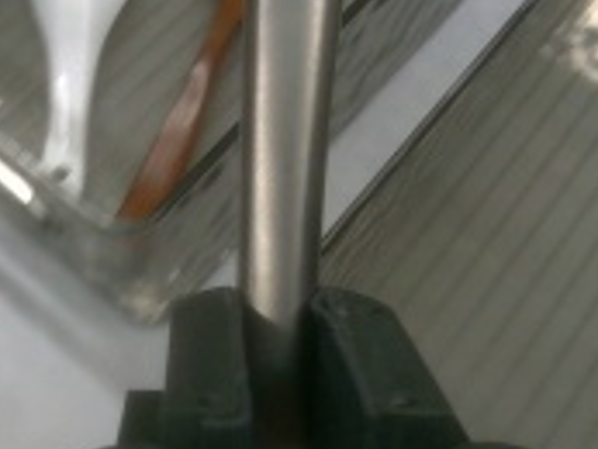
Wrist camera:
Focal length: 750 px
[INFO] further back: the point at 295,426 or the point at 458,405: the point at 458,405
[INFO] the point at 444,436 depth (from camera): 70 mm
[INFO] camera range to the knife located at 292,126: 88 mm
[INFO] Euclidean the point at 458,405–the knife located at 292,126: 180 mm
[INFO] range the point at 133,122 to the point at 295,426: 210 mm
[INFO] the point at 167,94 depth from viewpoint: 287 mm
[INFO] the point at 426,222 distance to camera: 274 mm
